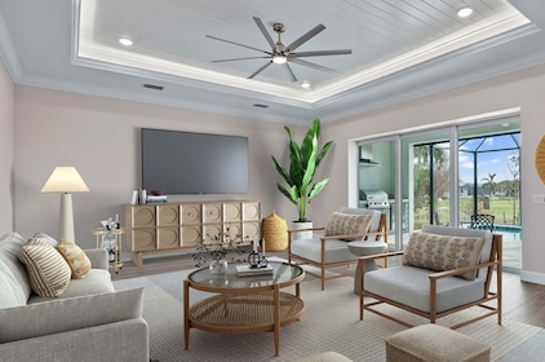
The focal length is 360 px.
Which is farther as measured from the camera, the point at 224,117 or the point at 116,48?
the point at 224,117

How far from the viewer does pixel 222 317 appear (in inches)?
106

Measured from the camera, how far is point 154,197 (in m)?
5.75

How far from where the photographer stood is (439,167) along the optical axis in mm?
5115

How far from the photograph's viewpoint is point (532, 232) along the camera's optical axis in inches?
148

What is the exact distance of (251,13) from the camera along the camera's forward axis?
3.62m

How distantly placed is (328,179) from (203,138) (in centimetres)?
240

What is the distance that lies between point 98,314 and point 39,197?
14.6 ft

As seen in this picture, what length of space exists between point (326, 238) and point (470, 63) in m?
2.71

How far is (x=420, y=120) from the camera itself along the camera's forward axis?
16.8 feet

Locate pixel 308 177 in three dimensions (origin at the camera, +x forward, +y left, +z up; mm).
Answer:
(6506, -680, 54)

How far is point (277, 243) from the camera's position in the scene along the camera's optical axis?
21.5ft

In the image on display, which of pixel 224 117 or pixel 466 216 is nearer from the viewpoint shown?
pixel 466 216

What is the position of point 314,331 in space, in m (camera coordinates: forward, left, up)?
(2.75, -0.34, -1.18)

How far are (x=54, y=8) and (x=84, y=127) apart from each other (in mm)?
2480

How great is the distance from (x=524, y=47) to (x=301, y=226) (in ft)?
14.5

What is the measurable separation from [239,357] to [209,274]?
76 centimetres

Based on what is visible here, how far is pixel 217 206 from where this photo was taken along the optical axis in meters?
5.98

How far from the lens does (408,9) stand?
3372mm

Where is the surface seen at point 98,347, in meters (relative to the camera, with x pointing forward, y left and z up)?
(1.54, 0.68, -0.67)

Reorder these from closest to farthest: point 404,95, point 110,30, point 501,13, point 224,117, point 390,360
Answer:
point 390,360, point 501,13, point 110,30, point 404,95, point 224,117

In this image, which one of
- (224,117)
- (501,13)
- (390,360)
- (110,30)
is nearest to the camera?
(390,360)
